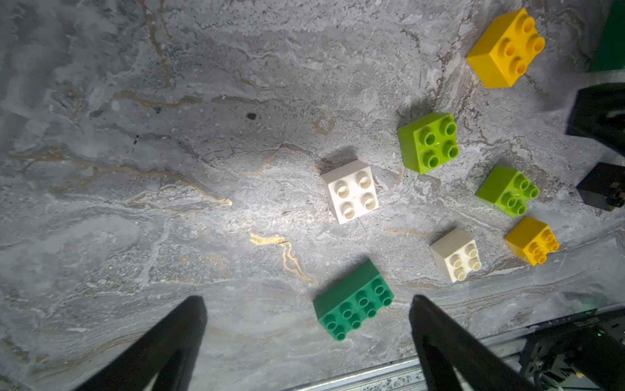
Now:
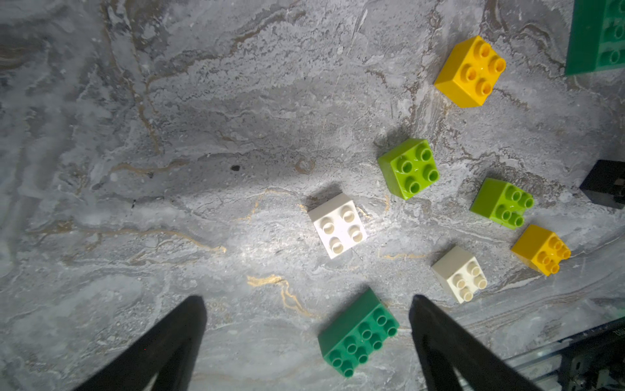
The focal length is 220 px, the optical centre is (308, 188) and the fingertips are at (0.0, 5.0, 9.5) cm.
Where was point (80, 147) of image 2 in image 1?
[78, 63]
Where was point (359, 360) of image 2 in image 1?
[352, 326]
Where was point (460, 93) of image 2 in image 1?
[492, 69]
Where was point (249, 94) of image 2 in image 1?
[275, 34]
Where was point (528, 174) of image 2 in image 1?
[534, 167]
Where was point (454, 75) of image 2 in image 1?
[492, 48]
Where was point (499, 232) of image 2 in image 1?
[497, 220]
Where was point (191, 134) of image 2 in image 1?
[207, 69]
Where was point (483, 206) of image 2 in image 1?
[489, 192]
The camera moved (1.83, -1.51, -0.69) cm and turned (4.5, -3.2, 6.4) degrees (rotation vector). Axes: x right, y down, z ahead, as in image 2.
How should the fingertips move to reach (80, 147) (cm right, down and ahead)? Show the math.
Match in image 1: (78, 63)
Lens distortion: small, but non-square pixels can throw off triangulation
Depth ≈ 13.5 cm
Right of the camera ≈ -14.1 cm
Down from the camera ≈ -2.4 cm
From the fingertips = (right, down, depth) - fingertips = (-14.1, -2.4, 13.5) - (0.0, 5.0, 9.5) = (-14.1, -7.4, 4.0) cm
Would closing now pinch that exact spot? no
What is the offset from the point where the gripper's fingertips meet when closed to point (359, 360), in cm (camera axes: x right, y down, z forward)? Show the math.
Match in image 1: (352, 326)
Lens distortion: small
Corrected for the turn = (352, 326) rotated by (-4.5, 3.2, -6.4) degrees = (385, 347)
Parallax in x = 385 - 359 = 26 px
Pixels from centre = 385 - 308 = 77 px
Depth = (focal length × move right - pixels from centre × move ahead) / parallax = (220 × 1.83 - 77 × (-0.69)) / 26 = (402.6 - (-53.13)) / 26 = 455.73 / 26 = 17.5 cm
Right of the camera ≈ 4.1 cm
Down from the camera ≈ 12.9 cm
From the fingertips = (right, down, depth) - fingertips = (4.1, 12.9, 17.5) - (0.0, 5.0, 9.5) = (4.1, 7.9, 8.0) cm
Would closing now pinch that exact spot? no
